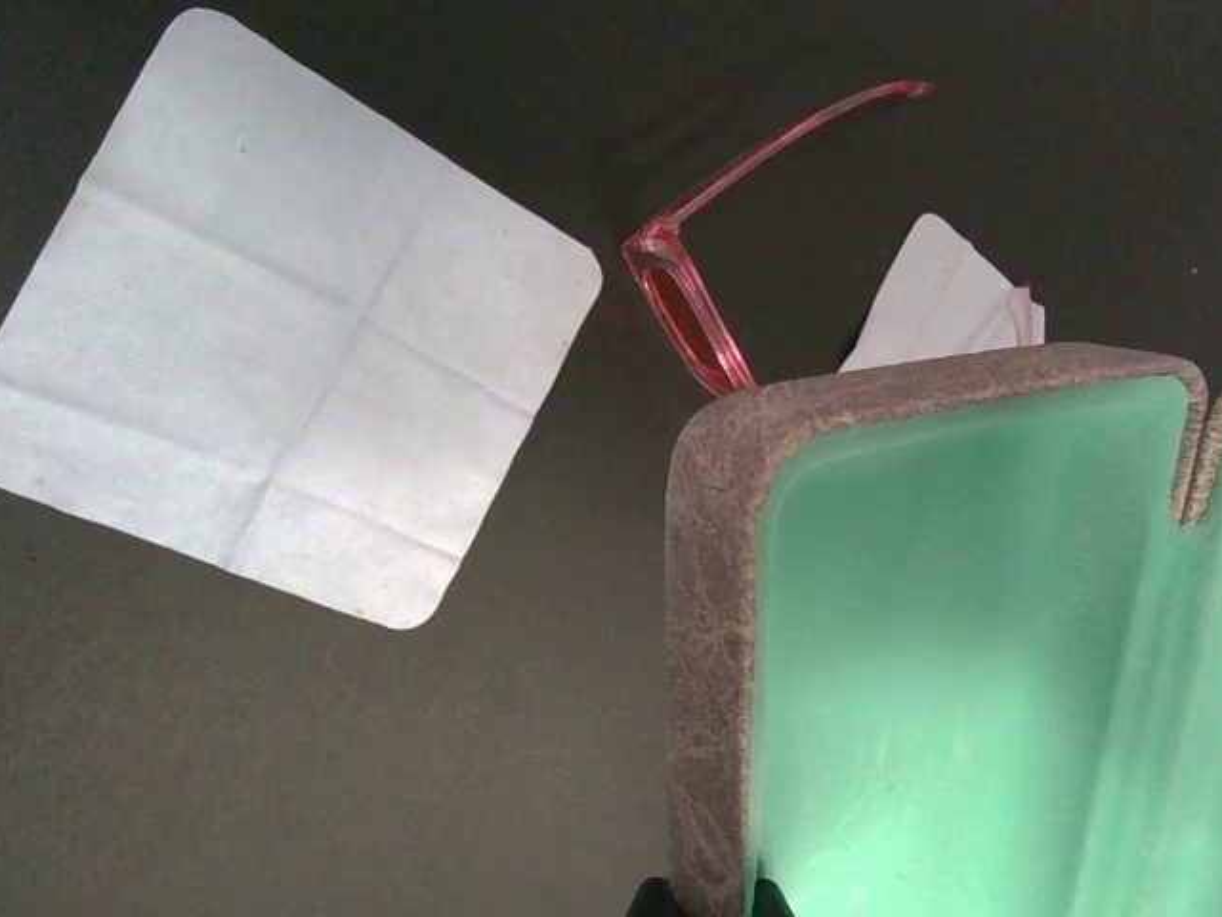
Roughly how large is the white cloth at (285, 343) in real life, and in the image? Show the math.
Physical size ≈ 13.7 cm
Edge pixels: (174, 547), (402, 132)
Size in pixels = √((402 − 174)² + (547 − 132)²) = 474 px
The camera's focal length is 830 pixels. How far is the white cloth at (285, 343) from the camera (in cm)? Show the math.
Depth = focal length × physical size ÷ size in pixels = 830 × 13.7 ÷ 474 = 24.0 cm
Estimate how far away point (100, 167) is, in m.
0.213
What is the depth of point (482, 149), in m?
0.256
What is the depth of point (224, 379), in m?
0.233
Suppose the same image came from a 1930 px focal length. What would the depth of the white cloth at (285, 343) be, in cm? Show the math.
Depth = focal length × physical size ÷ size in pixels = 1930 × 13.7 ÷ 474 = 55.8 cm
